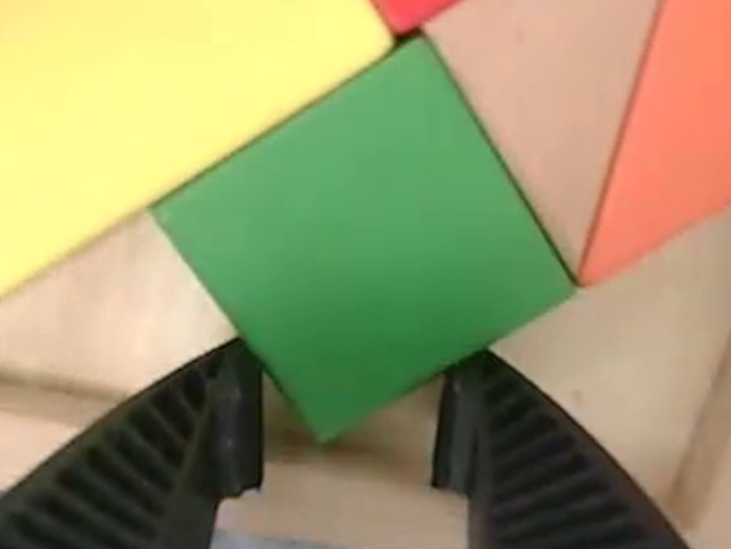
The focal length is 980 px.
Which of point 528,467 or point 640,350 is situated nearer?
point 528,467

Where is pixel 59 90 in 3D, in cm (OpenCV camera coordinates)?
(-3.6, -2.2, 11.3)

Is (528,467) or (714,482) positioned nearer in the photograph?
(528,467)

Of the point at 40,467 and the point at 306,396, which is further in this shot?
the point at 306,396

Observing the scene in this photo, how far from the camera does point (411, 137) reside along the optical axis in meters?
0.116

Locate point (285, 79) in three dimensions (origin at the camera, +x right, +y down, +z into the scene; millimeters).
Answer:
(-9, -23, 114)

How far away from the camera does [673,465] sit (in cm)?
14.4

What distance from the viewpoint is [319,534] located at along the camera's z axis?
0.445 ft

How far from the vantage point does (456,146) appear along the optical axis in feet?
0.383

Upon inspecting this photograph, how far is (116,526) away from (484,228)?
5.5 cm

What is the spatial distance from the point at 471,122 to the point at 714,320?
0.048 metres

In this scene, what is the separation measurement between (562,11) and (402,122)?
22 millimetres

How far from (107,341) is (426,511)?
0.049m

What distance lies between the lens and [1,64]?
112 mm

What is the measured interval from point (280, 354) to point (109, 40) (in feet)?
0.144

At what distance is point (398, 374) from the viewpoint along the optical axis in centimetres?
12.6

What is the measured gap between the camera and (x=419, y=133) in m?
0.116

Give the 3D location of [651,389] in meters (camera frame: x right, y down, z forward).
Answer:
(0.040, 0.016, 0.140)

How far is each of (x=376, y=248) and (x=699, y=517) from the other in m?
0.061

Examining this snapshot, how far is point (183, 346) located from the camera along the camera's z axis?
13.3 cm

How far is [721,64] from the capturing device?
116 millimetres
